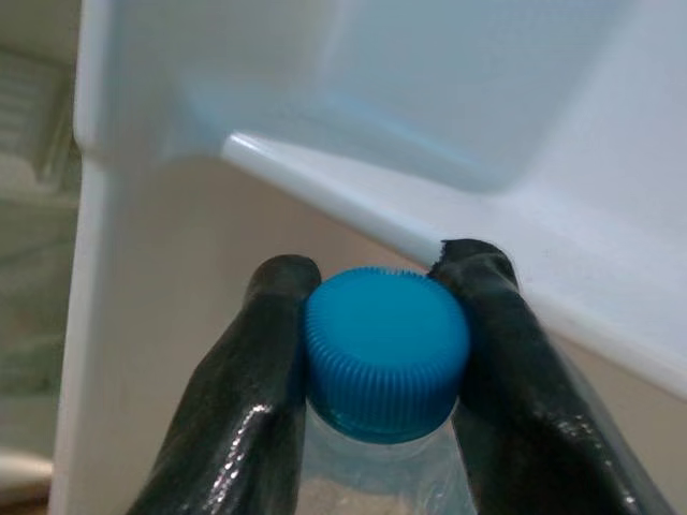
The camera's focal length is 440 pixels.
Estimate depth: pixel [383, 296]. In inches, please.
approximately 3.0 inches
distance from camera to pixel [262, 312]? In inches, please.
approximately 2.7 inches
What's the 3D distance pixel [383, 296] to pixel [364, 398]? In inches, please.
approximately 0.7 inches
Is pixel [364, 398] in excess of 5.6 inches from the lens? (yes/no)
no
What distance separates pixel [309, 326] from pixel [487, 350]? In inches, please.
approximately 1.1 inches
How far back from pixel [487, 350] is pixel [76, 430] along the optical axis? In inches, please.
approximately 2.8 inches
how far away is pixel [245, 335] from the camera in this shot
In inches, please.
approximately 2.5 inches
i need the depth for pixel [309, 326]
In inches, please.
approximately 2.8 inches
